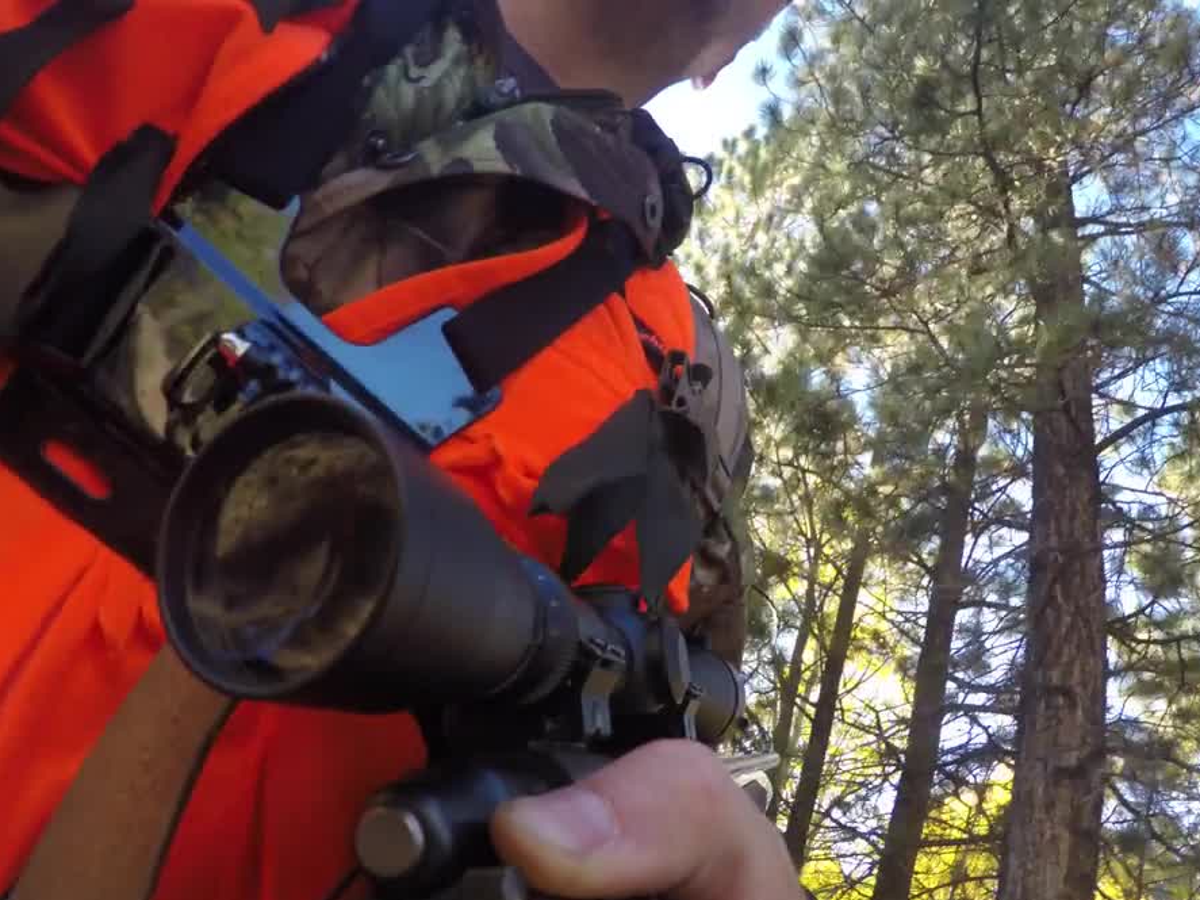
The distance from the camera to the rifle scope at column 391, row 585 is thirty-eight centimetres.
